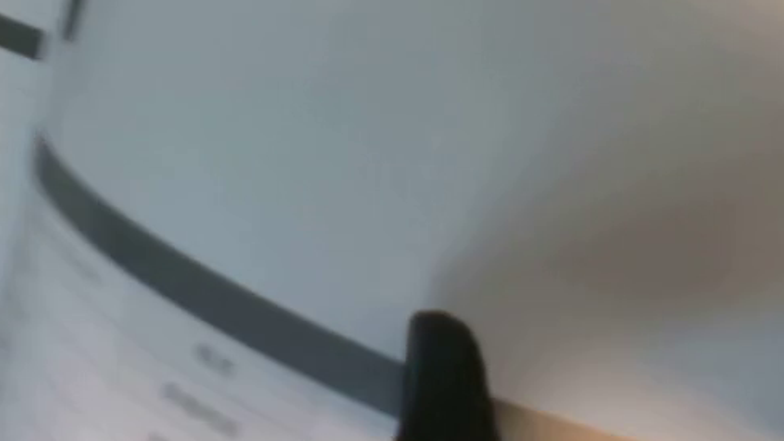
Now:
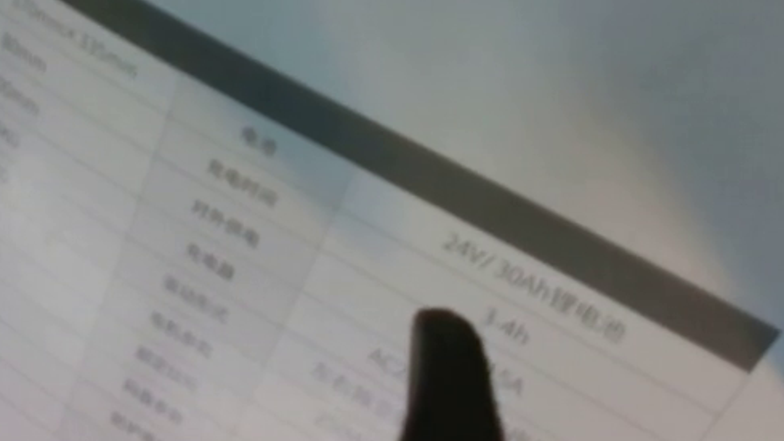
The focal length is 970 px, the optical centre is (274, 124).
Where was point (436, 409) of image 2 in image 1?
on the gripper
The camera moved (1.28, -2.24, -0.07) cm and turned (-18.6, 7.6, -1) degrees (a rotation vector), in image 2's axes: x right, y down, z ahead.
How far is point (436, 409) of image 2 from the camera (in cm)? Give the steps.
Same point in image 1: it moves with the camera, so can't triangulate
Estimated depth ≈ 9.3 cm
